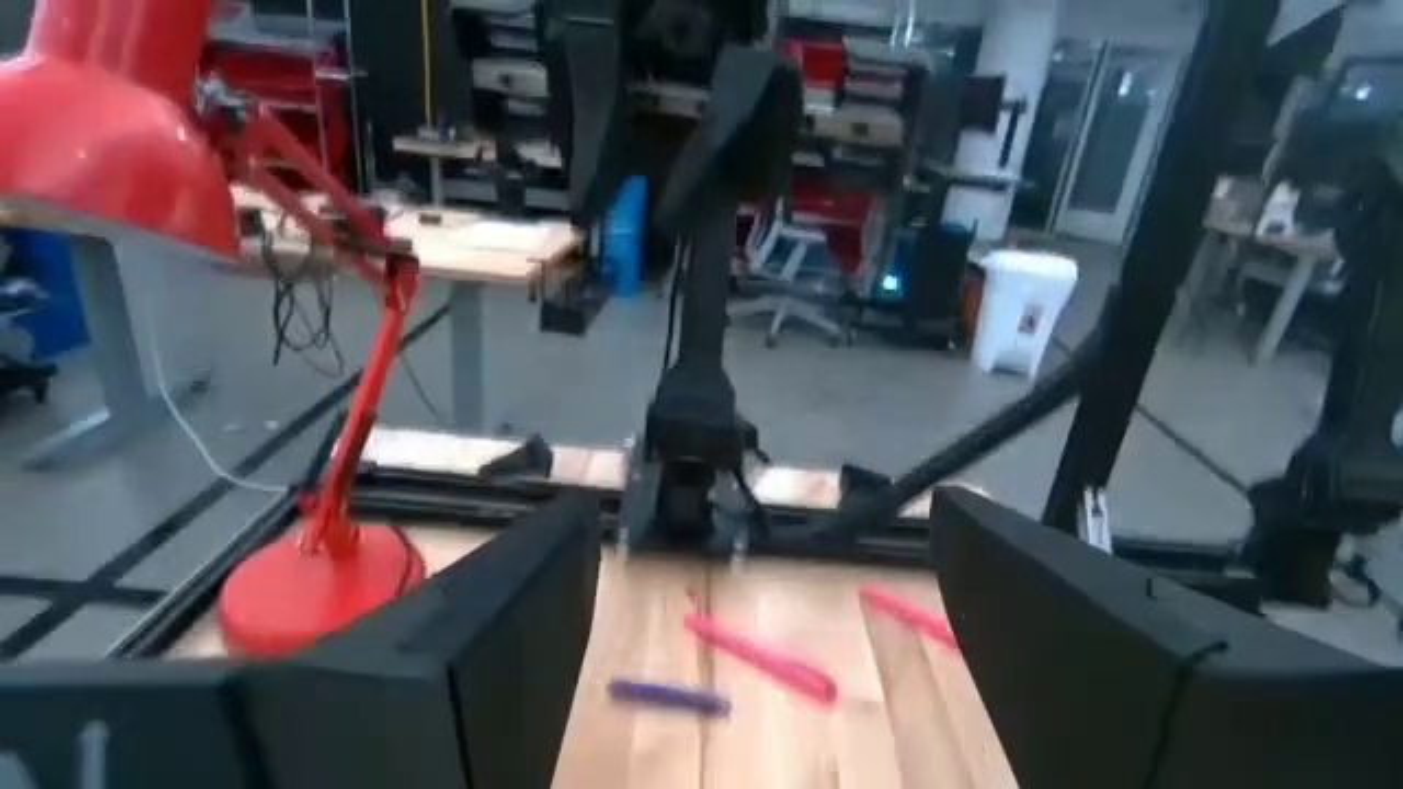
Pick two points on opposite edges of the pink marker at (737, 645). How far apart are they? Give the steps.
Physical size ≈ 13.6 cm
Edges: (684, 618), (837, 695)
Size in pixels = √((837 - 684)² + (695 - 618)²) = 171 px
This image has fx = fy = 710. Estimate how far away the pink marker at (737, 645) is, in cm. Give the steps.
Depth = focal length · physical size / size in pixels = 710 · 13.6 / 171 = 56.5 cm
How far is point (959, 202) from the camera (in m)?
3.806
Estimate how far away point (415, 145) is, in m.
3.859
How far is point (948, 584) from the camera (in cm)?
10.0
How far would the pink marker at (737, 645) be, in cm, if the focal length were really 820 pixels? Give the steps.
Depth = focal length · physical size / size in pixels = 820 · 13.6 / 171 = 65.2 cm
